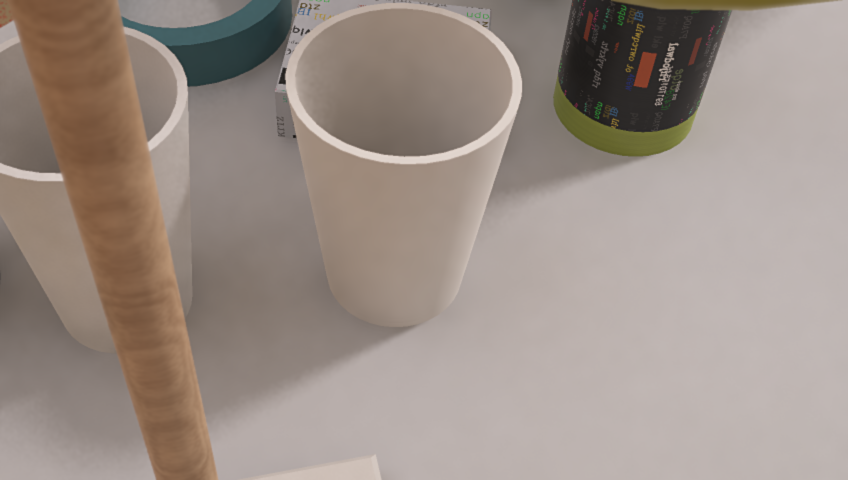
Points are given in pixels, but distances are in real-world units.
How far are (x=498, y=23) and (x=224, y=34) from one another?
13.4cm

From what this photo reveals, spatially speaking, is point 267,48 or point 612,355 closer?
point 612,355

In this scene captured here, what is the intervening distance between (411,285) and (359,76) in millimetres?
76

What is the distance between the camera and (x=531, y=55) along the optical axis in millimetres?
501

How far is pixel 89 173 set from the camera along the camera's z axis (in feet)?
0.543

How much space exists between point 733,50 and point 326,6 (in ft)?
0.643

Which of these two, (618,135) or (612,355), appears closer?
(612,355)

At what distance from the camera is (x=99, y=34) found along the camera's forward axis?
0.483 ft

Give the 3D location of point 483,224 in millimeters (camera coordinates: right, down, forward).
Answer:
(24, -6, 434)

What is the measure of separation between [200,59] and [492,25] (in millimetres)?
141

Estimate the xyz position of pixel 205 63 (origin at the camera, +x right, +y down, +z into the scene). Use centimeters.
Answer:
(-9.6, -7.7, 46.8)

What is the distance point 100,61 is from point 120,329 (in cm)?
6.6

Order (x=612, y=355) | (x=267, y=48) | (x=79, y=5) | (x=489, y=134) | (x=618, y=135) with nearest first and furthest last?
(x=79, y=5)
(x=489, y=134)
(x=612, y=355)
(x=618, y=135)
(x=267, y=48)

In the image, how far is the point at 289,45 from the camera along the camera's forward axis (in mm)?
456

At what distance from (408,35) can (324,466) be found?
0.148 m

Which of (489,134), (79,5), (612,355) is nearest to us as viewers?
(79,5)

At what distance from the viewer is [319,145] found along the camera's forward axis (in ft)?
1.062

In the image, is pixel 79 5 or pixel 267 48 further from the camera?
pixel 267 48

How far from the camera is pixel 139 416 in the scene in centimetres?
22.7

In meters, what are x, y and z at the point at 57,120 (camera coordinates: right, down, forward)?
(-0.054, -0.018, 0.158)

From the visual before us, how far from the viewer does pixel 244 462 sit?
0.361 m

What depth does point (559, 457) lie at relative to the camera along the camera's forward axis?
1.210 ft

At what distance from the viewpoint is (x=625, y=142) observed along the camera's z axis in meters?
0.456
